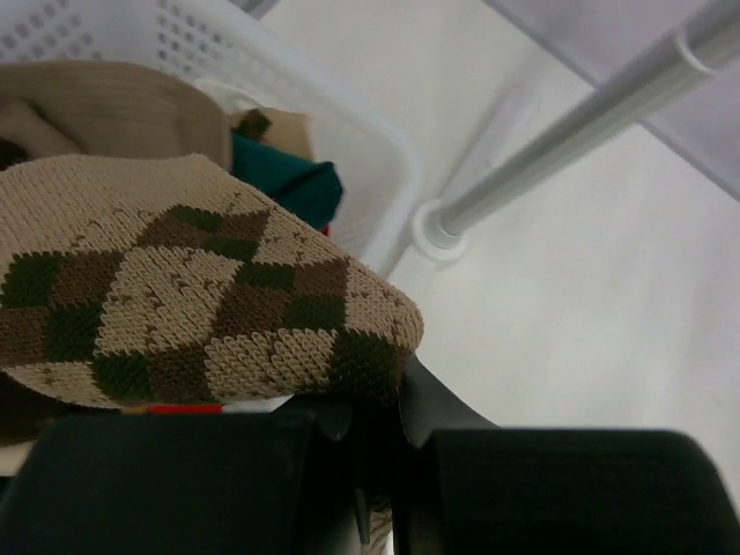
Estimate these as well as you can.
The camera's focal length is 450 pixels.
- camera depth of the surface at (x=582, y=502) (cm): 3.0
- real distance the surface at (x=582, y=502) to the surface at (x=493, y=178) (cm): 27.9
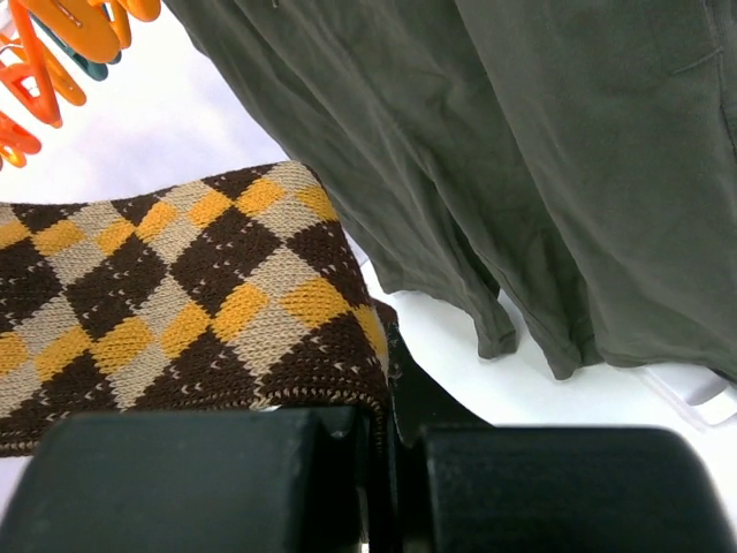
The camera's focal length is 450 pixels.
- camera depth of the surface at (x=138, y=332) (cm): 9.1
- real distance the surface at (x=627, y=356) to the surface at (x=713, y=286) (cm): 12.7
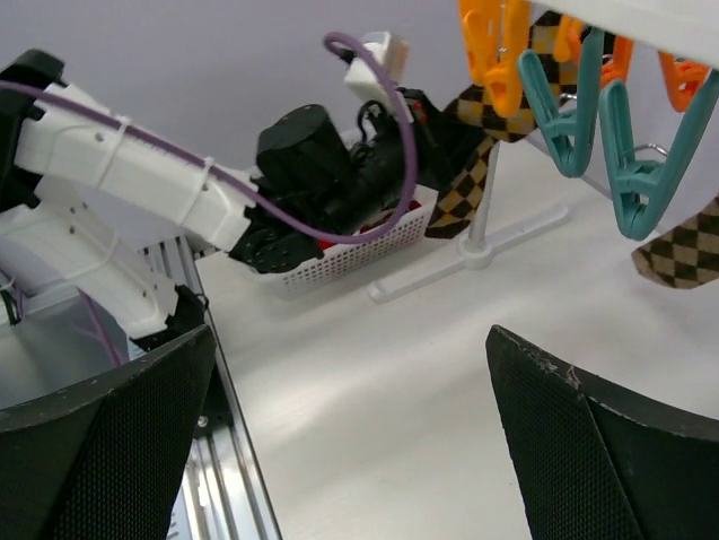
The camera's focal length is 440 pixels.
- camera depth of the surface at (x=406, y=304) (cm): 67.2
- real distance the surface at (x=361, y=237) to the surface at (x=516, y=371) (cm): 31.4
